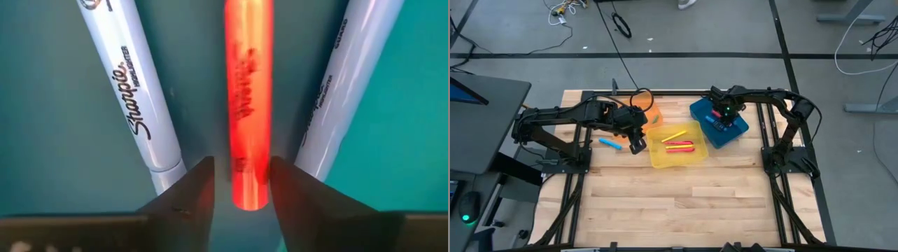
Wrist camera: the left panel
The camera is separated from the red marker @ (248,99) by 87 mm.
